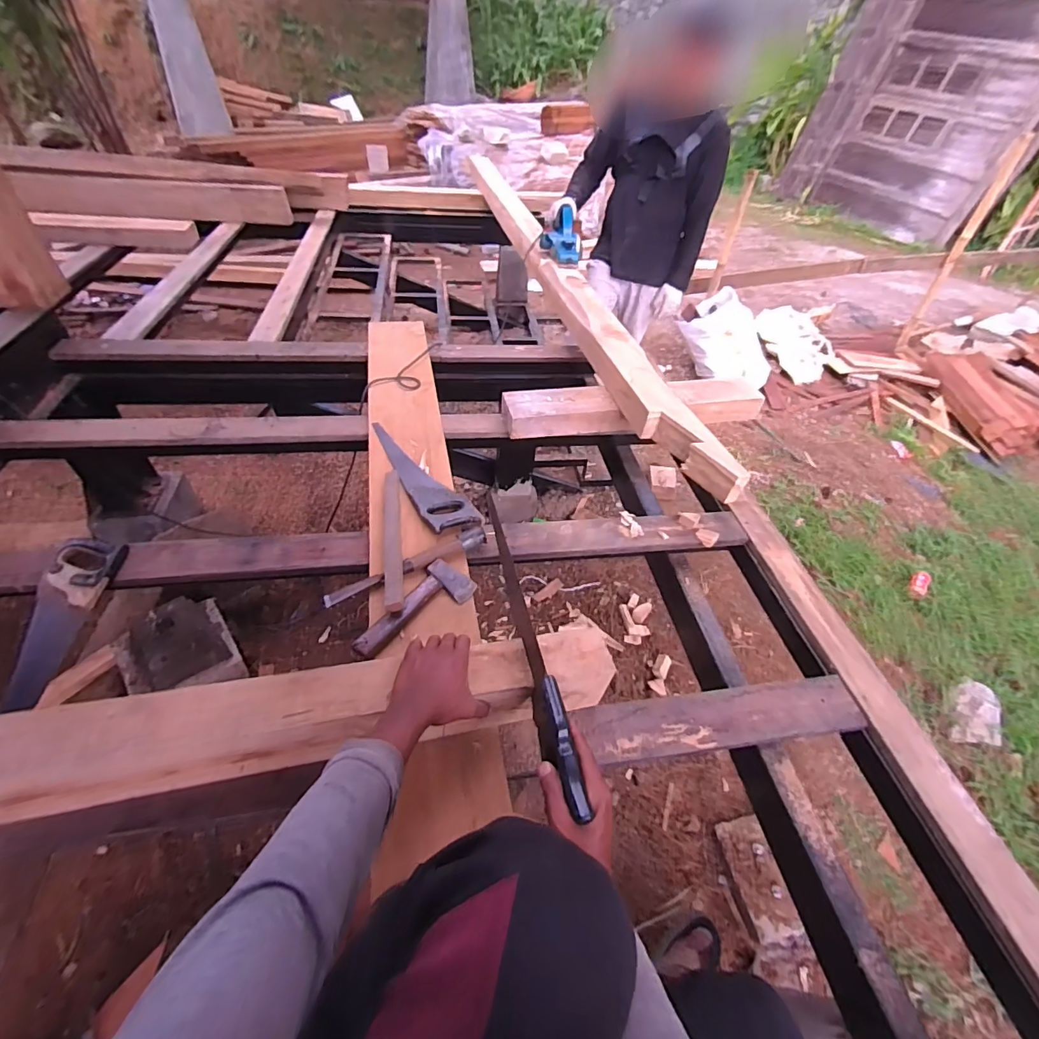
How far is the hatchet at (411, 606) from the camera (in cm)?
84.6
